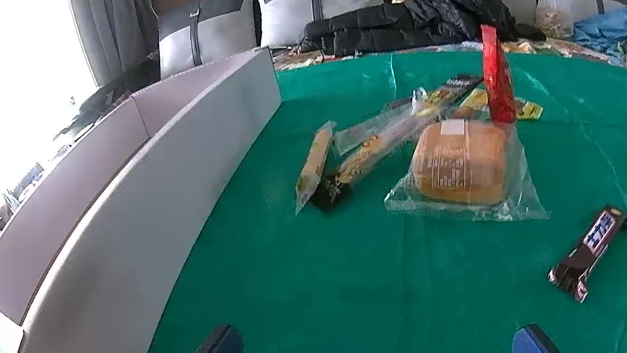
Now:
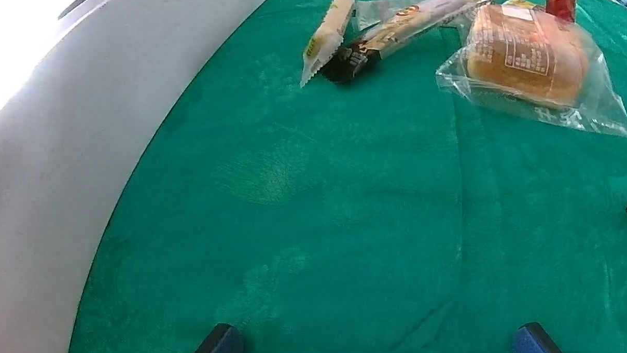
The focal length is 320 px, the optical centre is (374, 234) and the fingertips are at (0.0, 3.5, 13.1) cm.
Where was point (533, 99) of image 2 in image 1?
[457, 209]
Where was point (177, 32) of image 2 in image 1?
[199, 165]
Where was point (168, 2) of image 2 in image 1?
[191, 145]
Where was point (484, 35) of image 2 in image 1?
[417, 164]
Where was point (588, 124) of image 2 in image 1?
[514, 214]
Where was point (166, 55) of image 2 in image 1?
[194, 187]
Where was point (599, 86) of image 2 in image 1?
[521, 179]
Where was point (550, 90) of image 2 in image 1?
[470, 198]
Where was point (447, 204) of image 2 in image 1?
[392, 297]
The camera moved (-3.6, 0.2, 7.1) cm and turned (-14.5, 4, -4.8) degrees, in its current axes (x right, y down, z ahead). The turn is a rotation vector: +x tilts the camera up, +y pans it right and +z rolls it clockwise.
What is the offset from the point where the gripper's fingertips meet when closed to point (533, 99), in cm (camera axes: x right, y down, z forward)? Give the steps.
In image 1: (457, 209)
Lens distortion: too large to triangulate
Depth by eye ≈ 14.7 cm
Right of the camera ≈ 8.6 cm
Down from the camera ≈ -7.3 cm
From the fingertips = (right, down, depth) − fingertips = (8.6, -7.3, 14.7) − (0.0, 3.5, 13.1) = (8.6, -10.8, 1.6) cm
Between the fingers? no
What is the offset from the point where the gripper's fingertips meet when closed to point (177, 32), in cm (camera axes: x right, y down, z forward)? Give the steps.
In image 1: (199, 165)
Lens distortion: too large to triangulate
Depth by eye ≈ 16.2 cm
Right of the camera ≈ -14.1 cm
Down from the camera ≈ -14.5 cm
From the fingertips = (right, down, depth) − fingertips = (-14.1, -14.5, 16.2) − (0.0, 3.5, 13.1) = (-14.1, -18.0, 3.1) cm
Between the fingers? no
